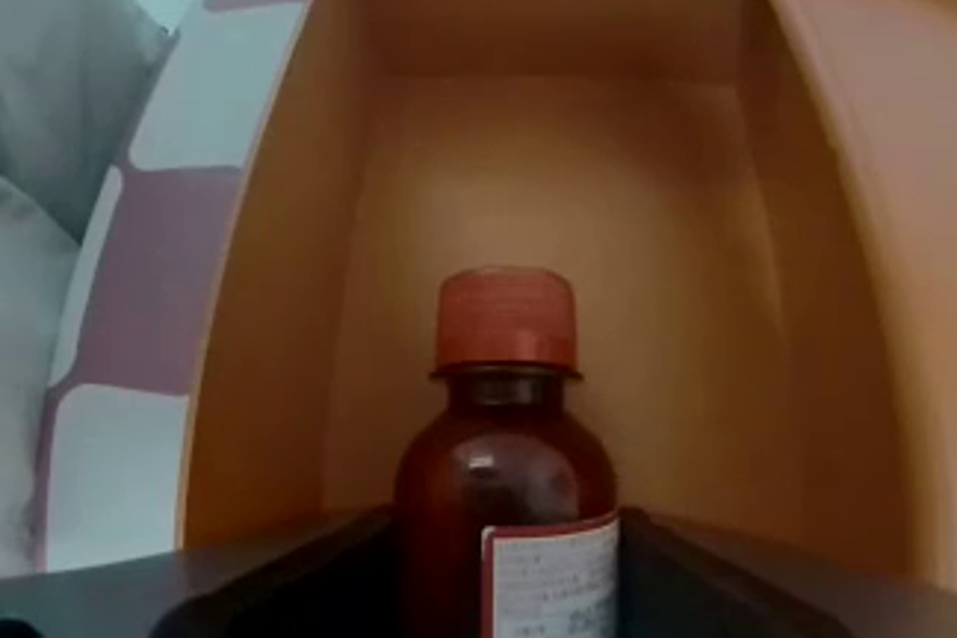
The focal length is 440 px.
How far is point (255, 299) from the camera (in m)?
0.083
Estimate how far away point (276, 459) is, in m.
0.088
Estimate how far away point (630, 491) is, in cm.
10.3
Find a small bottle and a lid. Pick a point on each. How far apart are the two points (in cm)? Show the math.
Small bottle: pixel (503, 485), depth ≈ 7.8 cm
Lid: pixel (491, 314), depth ≈ 8.8 cm
Gap across the image ≈ 3.1 cm
Depth gap = 8.8 - 7.8 = 1.0 cm
Distance = sqrt(gap across the image^2 + depth gap^2) = sqrt(3.1^2 + 1.0^2) = 3.3 cm
